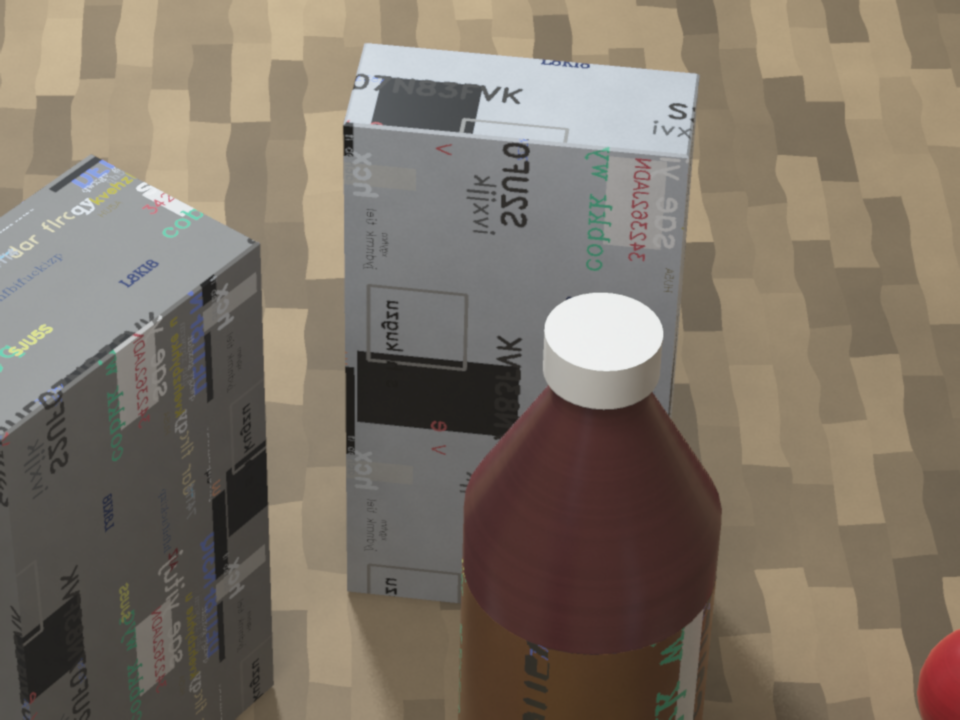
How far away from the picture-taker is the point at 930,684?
0.97m

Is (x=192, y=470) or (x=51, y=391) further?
(x=192, y=470)

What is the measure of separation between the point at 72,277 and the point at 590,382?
0.15 m

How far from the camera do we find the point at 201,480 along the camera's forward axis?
91.4cm

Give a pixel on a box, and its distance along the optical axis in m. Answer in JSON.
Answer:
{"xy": [483, 268], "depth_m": 0.937}

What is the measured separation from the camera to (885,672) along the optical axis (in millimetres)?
1013

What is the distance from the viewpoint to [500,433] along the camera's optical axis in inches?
38.56

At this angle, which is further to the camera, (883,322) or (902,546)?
(883,322)

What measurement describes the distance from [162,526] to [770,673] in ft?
0.70

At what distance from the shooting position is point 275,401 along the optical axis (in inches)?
43.34

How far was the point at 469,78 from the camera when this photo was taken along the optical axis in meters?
0.93

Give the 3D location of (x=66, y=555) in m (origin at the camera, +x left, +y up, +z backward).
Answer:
(0.111, -0.053, -0.873)

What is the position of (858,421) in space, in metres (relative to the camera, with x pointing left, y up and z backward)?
(-0.128, -0.021, -1.100)

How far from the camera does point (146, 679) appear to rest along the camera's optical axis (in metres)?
0.94

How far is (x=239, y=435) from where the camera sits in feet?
3.02

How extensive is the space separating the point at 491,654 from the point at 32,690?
12.8cm

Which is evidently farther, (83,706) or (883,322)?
(883,322)

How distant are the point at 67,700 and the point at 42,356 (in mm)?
113
